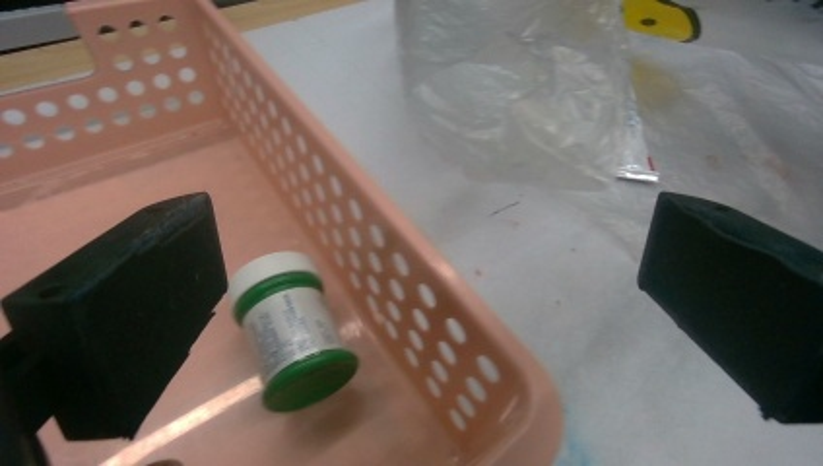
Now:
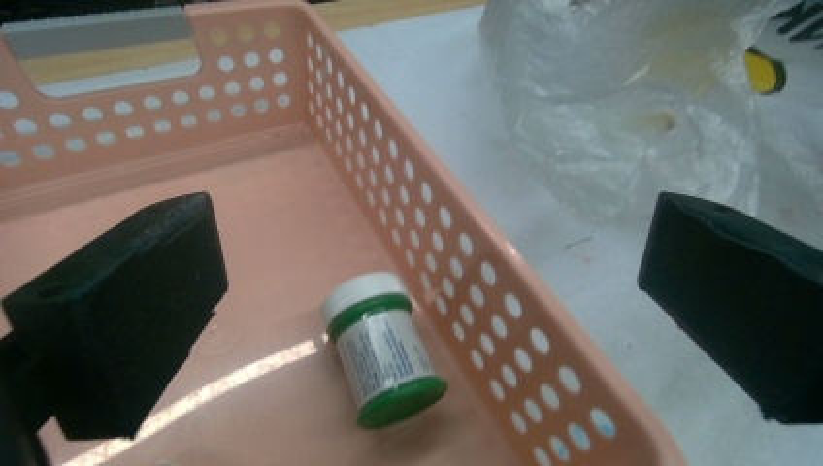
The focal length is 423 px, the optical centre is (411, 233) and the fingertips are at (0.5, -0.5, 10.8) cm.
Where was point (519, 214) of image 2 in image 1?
[444, 187]
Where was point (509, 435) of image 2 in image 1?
[429, 401]
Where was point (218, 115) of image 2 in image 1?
[125, 117]
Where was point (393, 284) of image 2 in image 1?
[297, 262]
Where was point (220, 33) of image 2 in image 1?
[109, 29]
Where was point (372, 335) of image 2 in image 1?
[272, 314]
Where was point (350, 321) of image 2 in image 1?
[253, 300]
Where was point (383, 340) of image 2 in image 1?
[283, 318]
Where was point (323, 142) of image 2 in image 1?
[240, 136]
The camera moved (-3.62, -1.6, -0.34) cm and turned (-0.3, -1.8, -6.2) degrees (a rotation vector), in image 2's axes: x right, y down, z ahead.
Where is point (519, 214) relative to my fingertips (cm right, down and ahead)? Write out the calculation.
Match in image 1: (444, 187)
Lens distortion: small
Without the rotation = (444, 187) rotated by (0.3, 1.8, 6.2) degrees = (462, 189)
Shift in x = 462 − 519 = -57 px
Pixels from centre = 462 − 411 = 51 px
Depth = (focal length × move right − pixels from centre × move ahead) ÷ shift = (423 × (-3.62) − 51 × (-0.34)) ÷ (-57) = (-1531.26 − (-17.34)) ÷ (-57) = -1513.92 ÷ (-57) = 26.6 cm
Right of the camera = (x − centre x) × depth ÷ focal length = (519 − 411) × 26.6 ÷ 423 = 6.8 cm
Down from the camera = (y − centre y) × depth ÷ focal length = (214 − 233) × 26.6 ÷ 423 = -1.2 cm
From the fingertips = (right, down, depth) − fingertips = (6.8, -1.2, 26.6) − (0.5, -0.5, 10.8) = (6.3, -0.7, 15.8) cm
Would closing now pinch that exact spot? no
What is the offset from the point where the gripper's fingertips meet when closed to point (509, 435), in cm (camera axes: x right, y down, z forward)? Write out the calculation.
Match in image 1: (429, 401)
Lens distortion: small
Without the rotation = (429, 401) rotated by (0.3, 1.8, 6.2) degrees = (424, 400)
Shift in x = 424 − 509 = -85 px
Pixels from centre = 424 − 411 = 13 px
Depth = (focal length × move right − pixels from centre × move ahead) ÷ shift = (423 × (-3.62) − 13 × (-0.34)) ÷ (-85) = (-1531.26 − (-4.42)) ÷ (-85) = -1526.84 ÷ (-85) = 18.0 cm
Right of the camera = (x − centre x) × depth ÷ focal length = (509 − 411) × 18.0 ÷ 423 = 4.2 cm
Down from the camera = (y − centre y) × depth ÷ focal length = (435 − 233) × 18.0 ÷ 423 = 8.6 cm
From the fingertips = (right, down, depth) − fingertips = (4.2, 8.6, 18.0) − (0.5, -0.5, 10.8) = (3.7, 9.1, 7.2) cm
Would closing now pinch that exact spot? no
